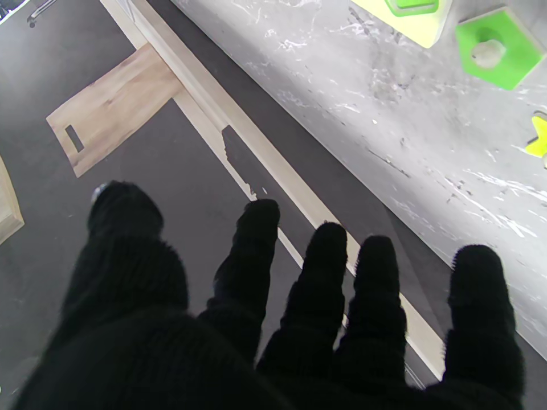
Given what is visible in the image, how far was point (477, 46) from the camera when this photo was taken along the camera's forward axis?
162 mm

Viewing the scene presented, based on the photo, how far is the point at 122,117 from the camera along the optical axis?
2.132 feet

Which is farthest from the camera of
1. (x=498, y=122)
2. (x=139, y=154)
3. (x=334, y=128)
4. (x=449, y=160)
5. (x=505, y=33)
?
(x=139, y=154)

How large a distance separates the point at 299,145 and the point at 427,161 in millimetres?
297

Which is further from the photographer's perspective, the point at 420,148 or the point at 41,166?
the point at 41,166

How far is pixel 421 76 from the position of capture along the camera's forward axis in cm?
21.4

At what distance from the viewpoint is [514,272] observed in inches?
11.72

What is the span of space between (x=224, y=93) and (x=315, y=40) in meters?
0.364

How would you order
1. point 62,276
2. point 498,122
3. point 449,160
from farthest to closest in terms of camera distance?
1. point 62,276
2. point 449,160
3. point 498,122

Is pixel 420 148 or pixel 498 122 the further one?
pixel 420 148

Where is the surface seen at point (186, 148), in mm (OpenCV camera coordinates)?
(-177, -114, 620)

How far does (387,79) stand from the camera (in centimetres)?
25.0

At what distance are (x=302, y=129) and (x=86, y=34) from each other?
60.0cm

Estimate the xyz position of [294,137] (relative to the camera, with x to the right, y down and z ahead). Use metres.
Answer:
(0.037, -0.124, 0.568)

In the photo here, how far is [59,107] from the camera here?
25.94 inches

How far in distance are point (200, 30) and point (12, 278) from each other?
60.6 centimetres

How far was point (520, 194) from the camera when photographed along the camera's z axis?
0.217 metres

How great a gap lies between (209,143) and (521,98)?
1.710 feet

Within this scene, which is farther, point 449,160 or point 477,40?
point 449,160

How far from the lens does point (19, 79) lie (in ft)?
2.263

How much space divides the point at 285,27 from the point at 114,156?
0.450 meters

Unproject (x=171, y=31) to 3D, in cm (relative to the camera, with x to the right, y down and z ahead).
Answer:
(-23.1, -39.3, 68.7)

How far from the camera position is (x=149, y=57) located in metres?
0.693
